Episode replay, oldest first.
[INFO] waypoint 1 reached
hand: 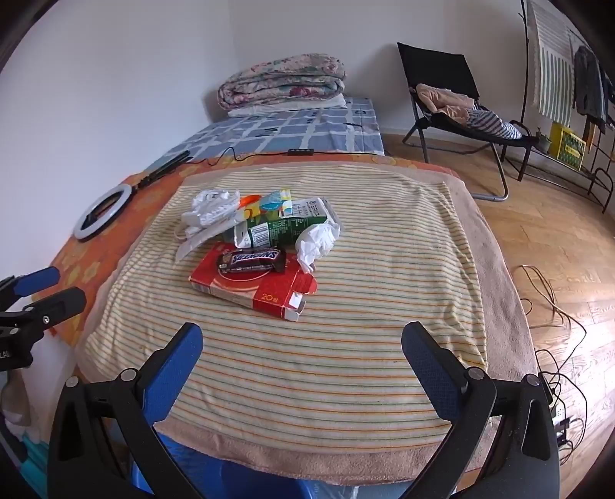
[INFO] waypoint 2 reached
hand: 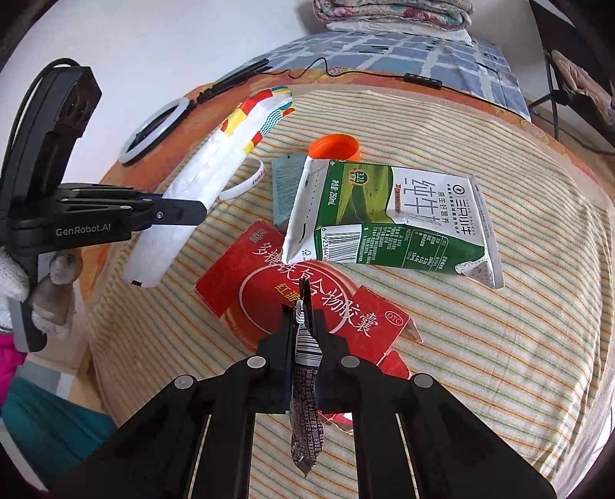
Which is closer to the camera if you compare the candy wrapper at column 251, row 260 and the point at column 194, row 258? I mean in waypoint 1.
candy wrapper at column 251, row 260

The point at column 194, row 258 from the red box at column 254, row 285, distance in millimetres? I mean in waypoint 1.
132

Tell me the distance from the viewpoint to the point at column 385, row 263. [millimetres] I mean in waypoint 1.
295

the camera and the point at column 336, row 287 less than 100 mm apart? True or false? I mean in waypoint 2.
False

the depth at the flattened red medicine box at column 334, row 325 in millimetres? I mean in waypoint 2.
130

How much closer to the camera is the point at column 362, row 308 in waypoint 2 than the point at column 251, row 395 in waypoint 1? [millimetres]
67

